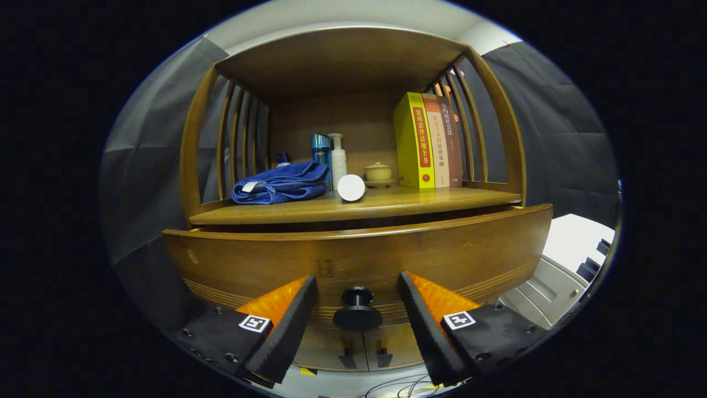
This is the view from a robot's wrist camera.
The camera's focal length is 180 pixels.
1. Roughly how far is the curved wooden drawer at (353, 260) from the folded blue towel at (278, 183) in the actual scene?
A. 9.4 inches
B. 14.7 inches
A
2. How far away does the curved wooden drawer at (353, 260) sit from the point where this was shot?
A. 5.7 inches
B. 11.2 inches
A
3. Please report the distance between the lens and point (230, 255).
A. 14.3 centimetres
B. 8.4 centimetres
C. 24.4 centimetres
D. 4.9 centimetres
A
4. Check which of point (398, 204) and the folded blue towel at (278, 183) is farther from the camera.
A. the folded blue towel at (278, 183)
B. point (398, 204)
A
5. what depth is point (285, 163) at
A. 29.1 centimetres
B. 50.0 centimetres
B
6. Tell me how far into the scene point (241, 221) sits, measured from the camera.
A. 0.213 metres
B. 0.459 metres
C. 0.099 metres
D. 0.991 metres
A
